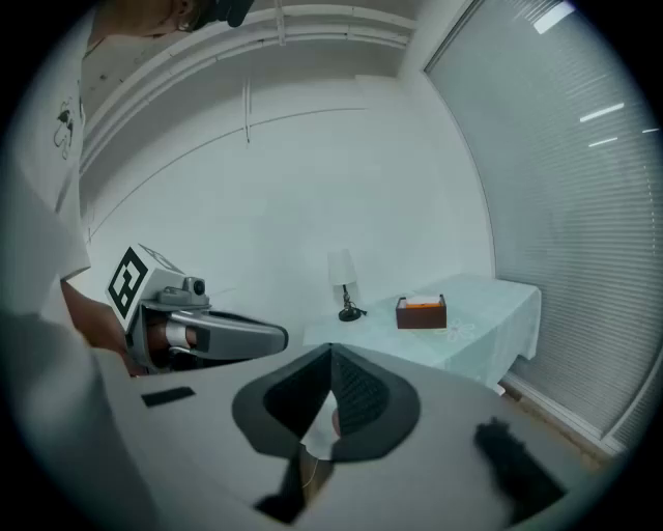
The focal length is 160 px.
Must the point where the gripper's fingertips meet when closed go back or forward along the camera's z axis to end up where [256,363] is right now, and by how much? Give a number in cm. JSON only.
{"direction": "back", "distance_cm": 3.3}

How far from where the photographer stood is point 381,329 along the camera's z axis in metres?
0.650

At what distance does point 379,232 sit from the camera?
0.934 meters

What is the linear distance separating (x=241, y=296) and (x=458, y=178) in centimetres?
162.5

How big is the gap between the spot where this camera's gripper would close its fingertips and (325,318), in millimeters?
822

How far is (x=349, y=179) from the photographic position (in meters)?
0.891

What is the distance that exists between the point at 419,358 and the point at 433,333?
146 millimetres

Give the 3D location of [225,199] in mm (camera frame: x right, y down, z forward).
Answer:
(-653, -391, 805)

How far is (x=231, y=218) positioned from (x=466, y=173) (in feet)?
5.007

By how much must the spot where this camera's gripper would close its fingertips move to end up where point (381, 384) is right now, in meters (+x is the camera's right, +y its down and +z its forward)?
(0.029, 0.001, -0.048)

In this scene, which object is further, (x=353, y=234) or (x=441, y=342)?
(x=353, y=234)

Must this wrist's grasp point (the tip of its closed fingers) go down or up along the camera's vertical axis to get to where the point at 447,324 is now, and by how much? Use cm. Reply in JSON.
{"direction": "down", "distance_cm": 19.4}

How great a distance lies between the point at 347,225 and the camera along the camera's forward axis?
0.906 m

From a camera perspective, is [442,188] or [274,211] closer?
[274,211]

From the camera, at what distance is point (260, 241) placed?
849 mm

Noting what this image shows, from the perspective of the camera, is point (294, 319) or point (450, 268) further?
point (450, 268)

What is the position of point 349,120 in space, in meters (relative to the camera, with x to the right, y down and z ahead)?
(0.118, -1.000, 0.866)

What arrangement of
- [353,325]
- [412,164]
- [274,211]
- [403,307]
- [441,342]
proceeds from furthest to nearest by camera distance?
[412,164] > [274,211] > [353,325] > [403,307] > [441,342]

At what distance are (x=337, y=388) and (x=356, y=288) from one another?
0.860 meters

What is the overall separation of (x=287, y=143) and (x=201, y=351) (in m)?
1.126

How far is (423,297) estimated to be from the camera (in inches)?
23.11

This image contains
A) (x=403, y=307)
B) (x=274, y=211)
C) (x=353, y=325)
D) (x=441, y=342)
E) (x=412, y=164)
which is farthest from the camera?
(x=412, y=164)

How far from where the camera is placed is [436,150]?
0.925 meters

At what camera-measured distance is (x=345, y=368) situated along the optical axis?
8.6 centimetres

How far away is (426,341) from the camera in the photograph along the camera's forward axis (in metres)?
0.490

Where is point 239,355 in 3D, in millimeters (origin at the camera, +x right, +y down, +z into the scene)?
(-76, 74, 106)

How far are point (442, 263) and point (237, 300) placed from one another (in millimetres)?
1405
